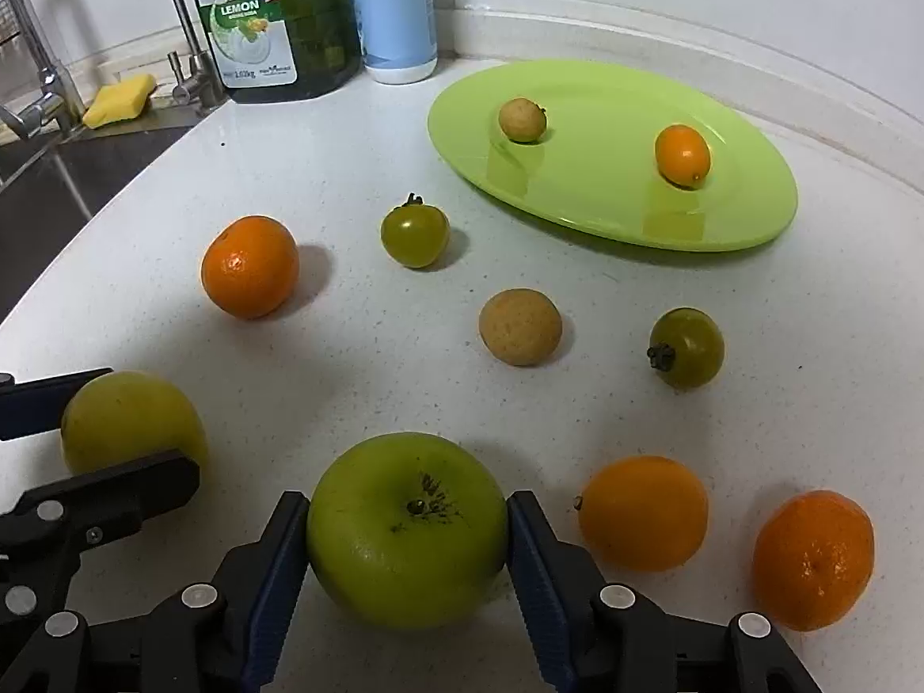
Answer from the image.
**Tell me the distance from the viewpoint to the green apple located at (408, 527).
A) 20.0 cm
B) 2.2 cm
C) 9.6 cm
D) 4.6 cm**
C

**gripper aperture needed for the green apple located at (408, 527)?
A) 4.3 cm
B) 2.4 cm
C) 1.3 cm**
A

